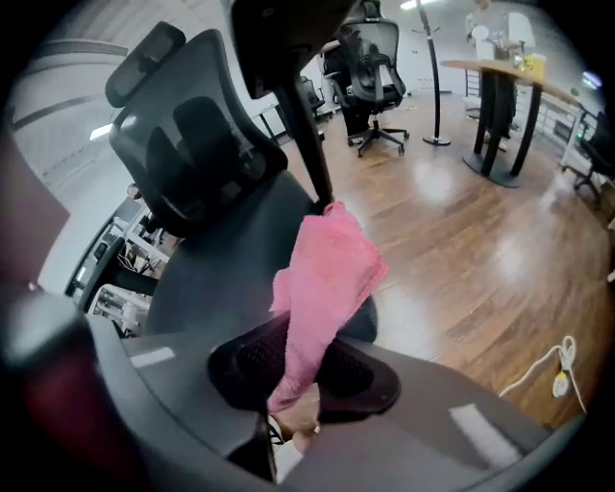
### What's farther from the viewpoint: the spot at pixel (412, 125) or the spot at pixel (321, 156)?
spot at pixel (412, 125)

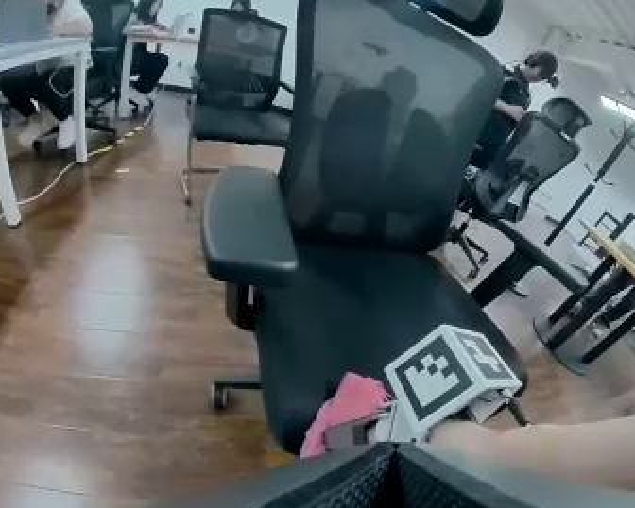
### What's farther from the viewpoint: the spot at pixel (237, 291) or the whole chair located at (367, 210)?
whole chair located at (367, 210)

